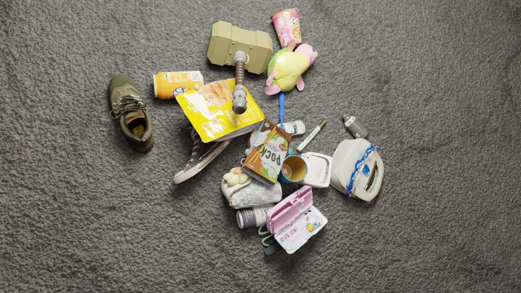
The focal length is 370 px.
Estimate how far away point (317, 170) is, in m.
1.161
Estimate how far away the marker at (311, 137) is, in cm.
124.4
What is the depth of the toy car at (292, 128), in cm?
121.9
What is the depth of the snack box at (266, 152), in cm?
109.8
